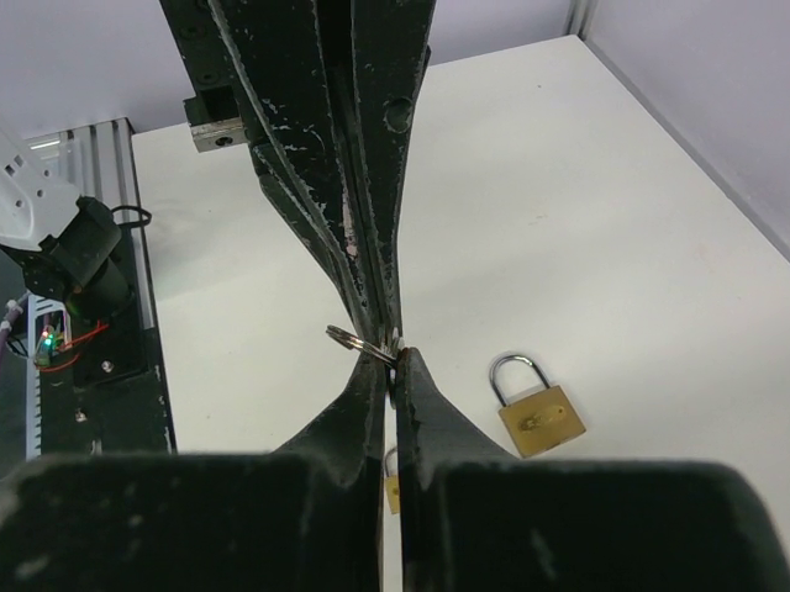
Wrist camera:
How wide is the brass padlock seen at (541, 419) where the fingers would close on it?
Best guess: 2.6 inches.
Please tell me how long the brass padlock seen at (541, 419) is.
Approximately 4.0 inches.
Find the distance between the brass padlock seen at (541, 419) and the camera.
The depth is 19.7 inches.
